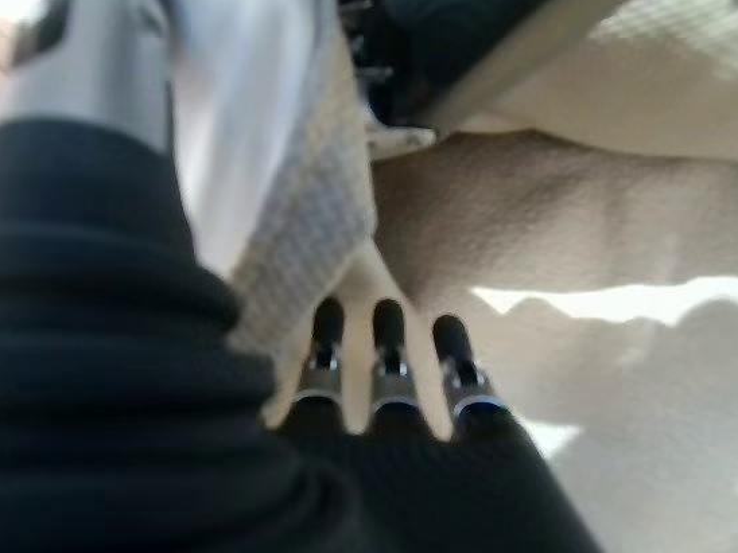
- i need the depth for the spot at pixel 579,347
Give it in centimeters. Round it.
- Roughly 27 cm from the viewpoint.
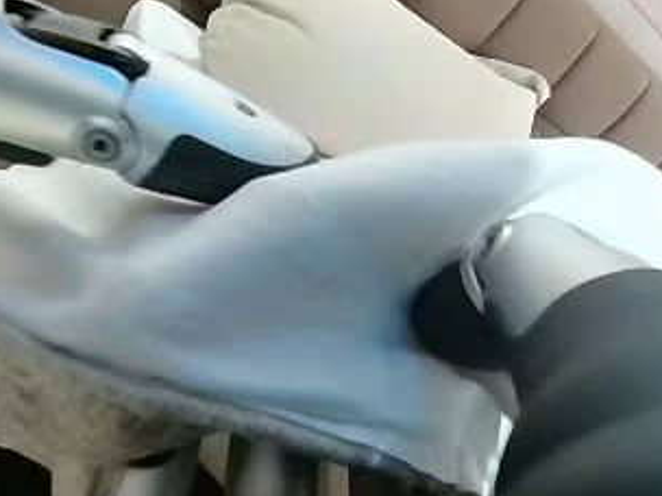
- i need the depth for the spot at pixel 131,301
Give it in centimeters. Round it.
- Roughly 9 cm from the viewpoint.
